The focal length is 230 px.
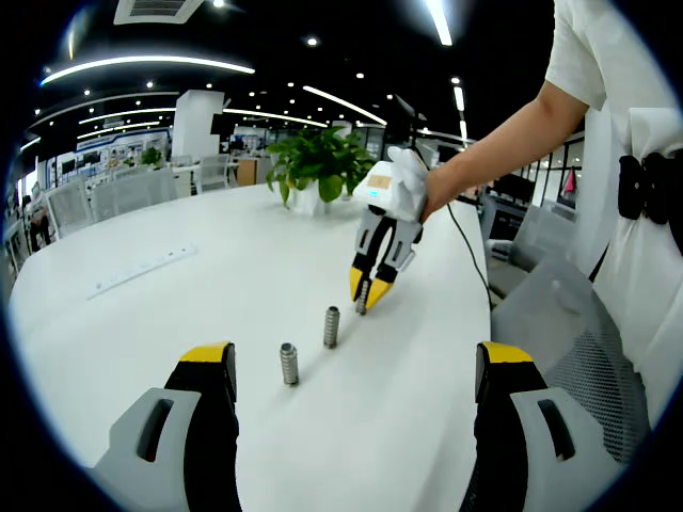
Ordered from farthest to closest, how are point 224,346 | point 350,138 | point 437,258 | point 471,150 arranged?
1. point 350,138
2. point 437,258
3. point 471,150
4. point 224,346

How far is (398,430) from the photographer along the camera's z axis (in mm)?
161

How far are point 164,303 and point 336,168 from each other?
561mm

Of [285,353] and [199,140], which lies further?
[199,140]

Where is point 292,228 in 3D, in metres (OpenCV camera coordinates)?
(-0.159, -0.059, 0.604)

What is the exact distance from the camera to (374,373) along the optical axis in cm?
22.6

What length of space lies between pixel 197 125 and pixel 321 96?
133.74 inches

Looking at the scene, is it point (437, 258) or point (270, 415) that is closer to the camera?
point (270, 415)

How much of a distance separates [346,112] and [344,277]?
21.307 ft

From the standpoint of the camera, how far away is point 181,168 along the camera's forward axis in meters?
2.239

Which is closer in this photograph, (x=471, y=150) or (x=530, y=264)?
(x=471, y=150)

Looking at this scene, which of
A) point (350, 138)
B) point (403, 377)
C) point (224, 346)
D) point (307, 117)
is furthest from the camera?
point (307, 117)

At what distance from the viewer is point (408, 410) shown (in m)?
0.183

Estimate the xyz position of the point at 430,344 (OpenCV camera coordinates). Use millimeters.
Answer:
(108, 128, 276)

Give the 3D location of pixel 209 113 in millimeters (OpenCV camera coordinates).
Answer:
(-3640, -3524, 4189)

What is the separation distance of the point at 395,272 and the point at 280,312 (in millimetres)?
168

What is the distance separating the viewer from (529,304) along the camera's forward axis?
0.856 ft

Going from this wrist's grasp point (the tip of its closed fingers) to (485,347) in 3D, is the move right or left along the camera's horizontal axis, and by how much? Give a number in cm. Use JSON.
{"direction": "right", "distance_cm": 6.0}

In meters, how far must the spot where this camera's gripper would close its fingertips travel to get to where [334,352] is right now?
0.150

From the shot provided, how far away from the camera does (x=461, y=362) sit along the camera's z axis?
0.804 ft

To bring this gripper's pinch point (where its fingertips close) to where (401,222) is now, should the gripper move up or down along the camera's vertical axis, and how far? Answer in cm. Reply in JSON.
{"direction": "up", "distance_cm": 9.4}

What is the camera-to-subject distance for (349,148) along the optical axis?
2.124 ft

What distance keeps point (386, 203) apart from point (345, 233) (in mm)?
397

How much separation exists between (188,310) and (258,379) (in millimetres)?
159

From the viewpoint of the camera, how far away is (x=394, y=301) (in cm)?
36.1

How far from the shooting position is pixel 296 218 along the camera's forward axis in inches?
27.46

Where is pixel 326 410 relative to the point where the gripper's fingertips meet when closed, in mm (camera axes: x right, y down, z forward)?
(-28, 96, 62)
